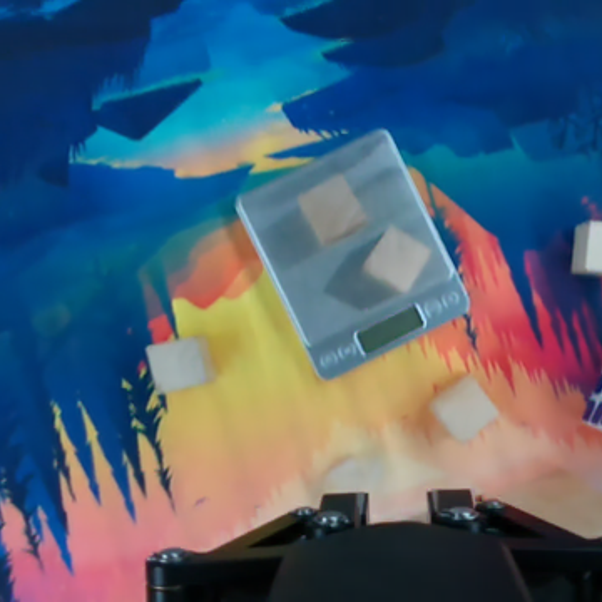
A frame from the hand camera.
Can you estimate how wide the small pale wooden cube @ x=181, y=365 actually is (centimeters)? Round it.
Roughly 3 cm.

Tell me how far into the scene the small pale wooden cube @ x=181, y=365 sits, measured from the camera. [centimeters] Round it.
Depth: 44 cm.

